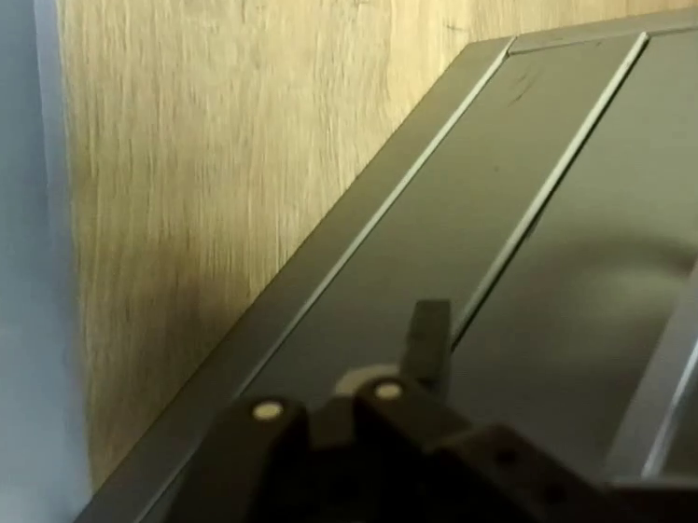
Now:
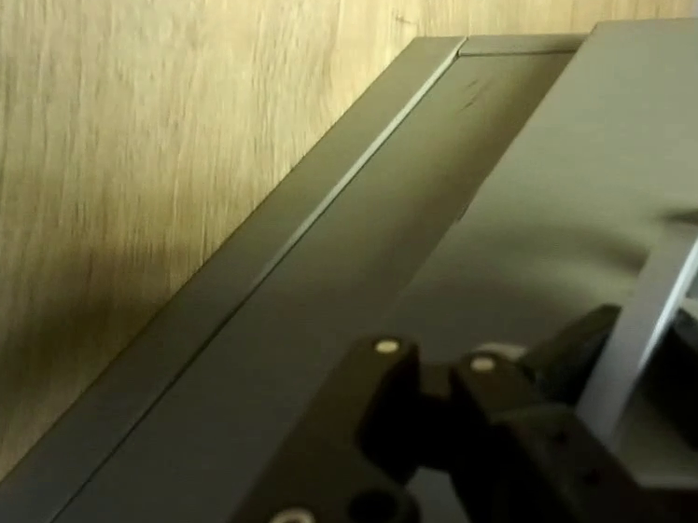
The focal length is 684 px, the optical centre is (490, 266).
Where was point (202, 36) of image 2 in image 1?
[264, 58]
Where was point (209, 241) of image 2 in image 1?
[283, 250]
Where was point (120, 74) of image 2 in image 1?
[193, 98]
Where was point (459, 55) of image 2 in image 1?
[509, 54]
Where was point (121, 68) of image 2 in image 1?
[194, 93]
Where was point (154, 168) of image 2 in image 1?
[229, 183]
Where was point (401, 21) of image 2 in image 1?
[453, 29]
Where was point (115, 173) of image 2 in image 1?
[194, 190]
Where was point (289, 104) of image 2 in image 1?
[350, 116]
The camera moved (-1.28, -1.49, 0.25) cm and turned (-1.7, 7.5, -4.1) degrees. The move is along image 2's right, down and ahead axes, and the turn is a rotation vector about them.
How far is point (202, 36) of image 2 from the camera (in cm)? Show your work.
Same point in image 1: (264, 58)
Lens distortion: small
Without the rotation = (264, 58) rotated by (1.7, -7.5, 4.1) degrees = (174, 4)
Shift in y = 4 - 36 = -32 px
Pixels from centre = 4 - 266 = -262 px
Depth = (focal length · move down - pixels from centre · move ahead) / shift = (684 · (-1.49) - (-262) · 0.25) / (-32) = (-1019.16 - (-65.5)) / (-32) = -953.66 / (-32) = 29.8 cm
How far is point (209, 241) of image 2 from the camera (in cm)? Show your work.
Same point in image 1: (283, 250)
Lens distortion: small
Without the rotation = (283, 250) rotated by (1.7, -7.5, 4.1) degrees = (183, 209)
Shift in y = 209 - 241 = -32 px
Pixels from centre = 209 - 266 = -57 px
Depth = (focal length · move down - pixels from centre · move ahead) / shift = (684 · (-1.49) - (-57) · 0.25) / (-32) = (-1019.16 - (-14.25)) / (-32) = -1004.91 / (-32) = 31.4 cm
